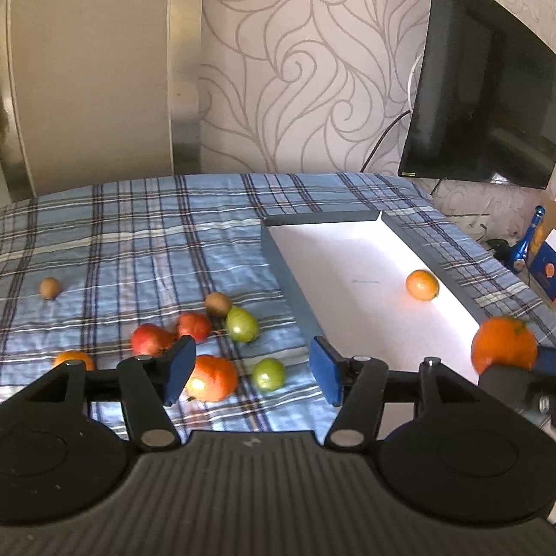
Query: Width of the pale green round fruit please. Measure in centimetres. Tell me briefly.
Result: The pale green round fruit is roughly 2.6 cm across.
Query: Which is the more distant of the large orange-red tangerine and the blue plaid bedcloth? Use a full sentence.
Result: Comparing how far the large orange-red tangerine and the blue plaid bedcloth are from the camera, the farther is the blue plaid bedcloth.
Query: Estimate the distance between the camera and the pale green round fruit. Measure in centimetres. Use a full sentence.
Result: The camera sees the pale green round fruit at a depth of 23.2 cm.
